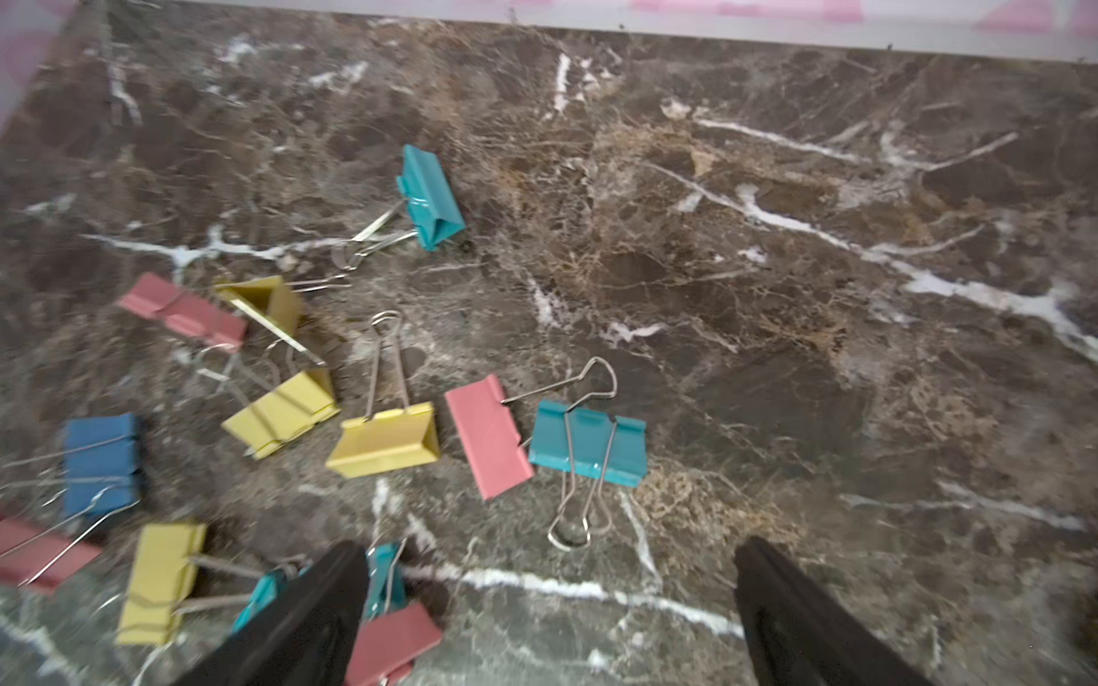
Now find how far the blue clip near 425,189 is from the yellow clip near 162,577.
Answer: ~227 millimeters.
Hey, how wide's the yellow clip near 162,577?
Answer: ~30 millimeters.
How much jaw opening does the blue clip near 425,189 require?
Answer: ~26 millimeters.
